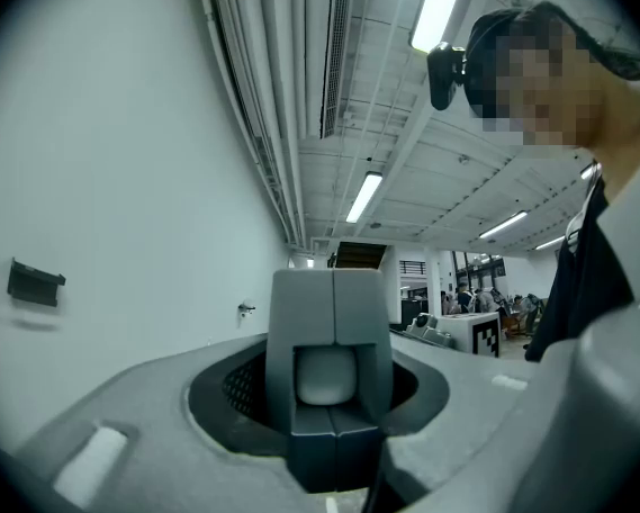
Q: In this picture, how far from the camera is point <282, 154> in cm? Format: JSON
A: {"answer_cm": 155}
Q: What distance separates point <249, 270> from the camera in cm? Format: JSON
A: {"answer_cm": 197}
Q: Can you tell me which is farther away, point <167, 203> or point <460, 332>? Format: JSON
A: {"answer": "point <167, 203>"}
